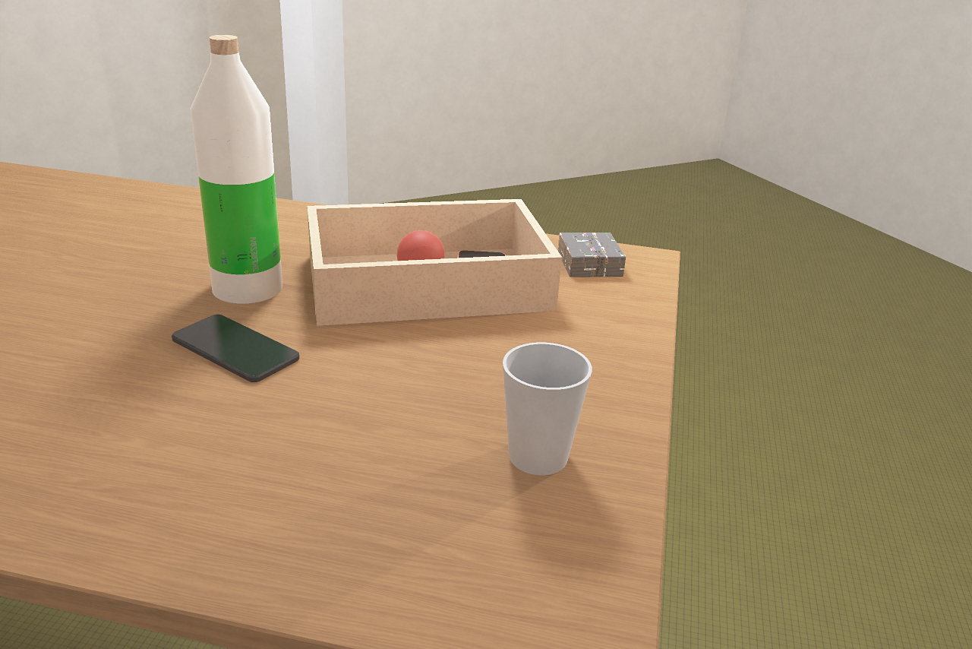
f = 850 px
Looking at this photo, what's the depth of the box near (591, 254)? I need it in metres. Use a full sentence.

Seen from the camera, the box near (591, 254) lies at a depth of 1.163m.

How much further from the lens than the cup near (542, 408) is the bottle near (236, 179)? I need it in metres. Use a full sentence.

In this image, the bottle near (236, 179) is behind the cup near (542, 408) by roughly 0.235m.

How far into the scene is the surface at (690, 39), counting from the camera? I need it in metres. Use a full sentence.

Seen from the camera, the surface at (690, 39) lies at a depth of 4.081m.

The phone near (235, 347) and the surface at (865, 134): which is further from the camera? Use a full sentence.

Of the two, the phone near (235, 347) and the surface at (865, 134), the farther is the surface at (865, 134).

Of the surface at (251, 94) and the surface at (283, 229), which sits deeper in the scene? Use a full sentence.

Of the surface at (251, 94) and the surface at (283, 229), the one with the larger depth is the surface at (283, 229).

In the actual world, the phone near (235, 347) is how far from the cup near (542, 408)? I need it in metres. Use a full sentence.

In the real scene, the phone near (235, 347) and the cup near (542, 408) are separated by 0.390m, point to point.

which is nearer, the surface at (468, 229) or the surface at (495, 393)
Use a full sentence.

Checking the surface at (468, 229) against the surface at (495, 393), the one with less depth is the surface at (495, 393).

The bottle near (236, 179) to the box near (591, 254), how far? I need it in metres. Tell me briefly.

Straight-line distance, the bottle near (236, 179) to the box near (591, 254): 0.475m.

